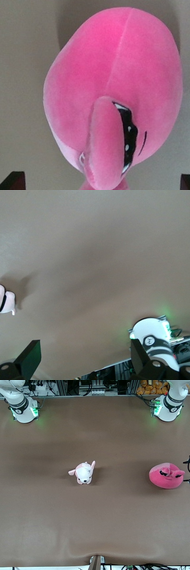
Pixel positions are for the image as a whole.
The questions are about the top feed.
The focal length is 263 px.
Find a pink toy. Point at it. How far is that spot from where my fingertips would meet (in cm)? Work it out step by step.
Where the fingertips would meet: pixel (103, 189), depth ≈ 16.4 cm
Pink toy: pixel (117, 94), depth ≈ 20.0 cm
Forward = object depth - fingertip depth = 20.0 - 16.4 = 3.6 cm
Right of the fingertips ≈ 0.9 cm
Down from the fingertips ≈ -6.0 cm
Total distance = √(forward² + right² + down²) = √(3.6² + 0.9² + (-6.0)²) = 7.1 cm
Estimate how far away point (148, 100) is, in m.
0.221
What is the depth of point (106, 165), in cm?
17.5
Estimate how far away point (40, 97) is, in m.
0.394
